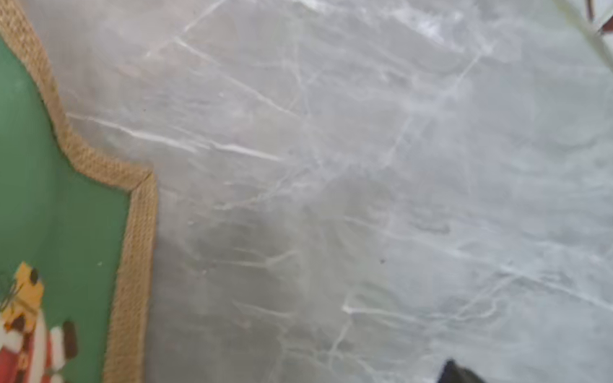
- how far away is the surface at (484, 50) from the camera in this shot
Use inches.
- 11 inches
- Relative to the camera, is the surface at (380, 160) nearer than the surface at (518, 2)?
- yes
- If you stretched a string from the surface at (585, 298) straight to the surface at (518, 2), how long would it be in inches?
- 6 inches
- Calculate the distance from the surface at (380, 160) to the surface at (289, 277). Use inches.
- 3 inches
